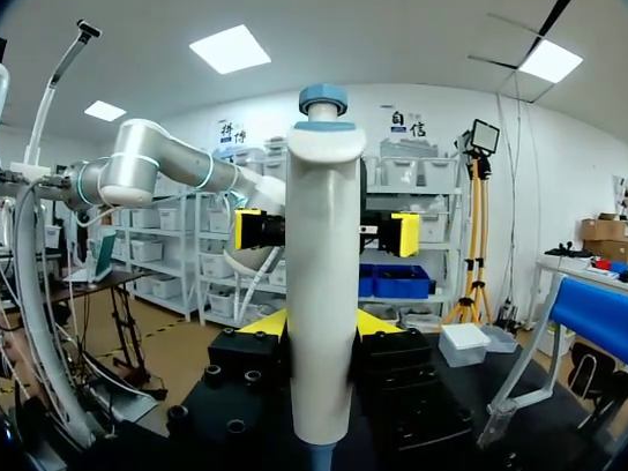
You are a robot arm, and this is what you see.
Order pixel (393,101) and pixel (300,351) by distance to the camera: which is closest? Closer: pixel (300,351)
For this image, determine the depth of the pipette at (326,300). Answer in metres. Depth: 0.07 m.
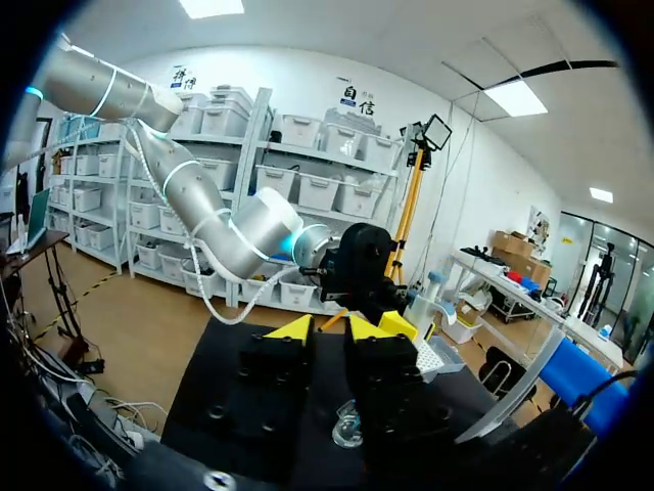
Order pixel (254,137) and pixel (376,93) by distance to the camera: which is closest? Closer: pixel (254,137)
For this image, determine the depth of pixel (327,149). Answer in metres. Depth: 1.53 m.
